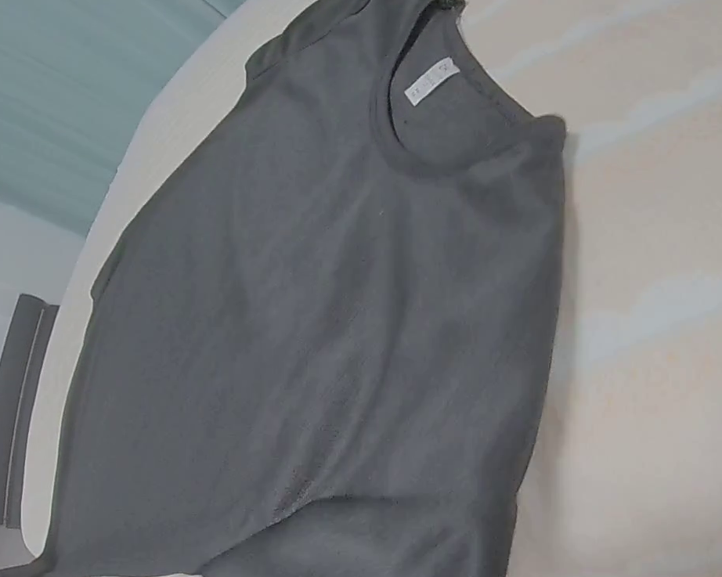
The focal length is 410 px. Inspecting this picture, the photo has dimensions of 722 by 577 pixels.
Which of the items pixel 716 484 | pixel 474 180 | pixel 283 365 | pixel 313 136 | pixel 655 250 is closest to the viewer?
pixel 716 484

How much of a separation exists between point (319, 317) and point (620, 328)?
14.7 cm

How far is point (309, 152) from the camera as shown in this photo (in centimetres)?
27.5

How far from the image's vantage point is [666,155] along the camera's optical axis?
115mm

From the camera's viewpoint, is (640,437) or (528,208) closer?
(640,437)

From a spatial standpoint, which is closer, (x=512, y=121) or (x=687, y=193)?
(x=687, y=193)

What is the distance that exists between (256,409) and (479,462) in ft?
0.457

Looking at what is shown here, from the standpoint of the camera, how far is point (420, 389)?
0.157 m

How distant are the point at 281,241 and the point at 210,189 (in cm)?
15.6

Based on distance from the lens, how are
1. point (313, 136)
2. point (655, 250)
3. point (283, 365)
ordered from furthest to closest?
point (313, 136) > point (283, 365) > point (655, 250)

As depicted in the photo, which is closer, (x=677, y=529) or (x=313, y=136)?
(x=677, y=529)

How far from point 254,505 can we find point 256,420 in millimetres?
47

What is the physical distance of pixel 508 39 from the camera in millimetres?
206

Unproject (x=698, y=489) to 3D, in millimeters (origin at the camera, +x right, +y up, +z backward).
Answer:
(88, -49, -73)

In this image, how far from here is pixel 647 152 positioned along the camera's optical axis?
0.121 meters

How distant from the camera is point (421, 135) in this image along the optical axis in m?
0.208

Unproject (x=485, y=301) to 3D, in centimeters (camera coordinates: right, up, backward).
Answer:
(4.6, -0.4, -14.9)

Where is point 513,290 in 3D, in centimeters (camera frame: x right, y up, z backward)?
(5.4, 0.1, -14.1)

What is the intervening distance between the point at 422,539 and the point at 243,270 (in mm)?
219

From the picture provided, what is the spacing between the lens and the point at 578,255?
123 millimetres

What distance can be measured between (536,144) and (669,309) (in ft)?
0.283

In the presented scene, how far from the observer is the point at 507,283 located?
14.4cm

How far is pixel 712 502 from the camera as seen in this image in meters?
0.070
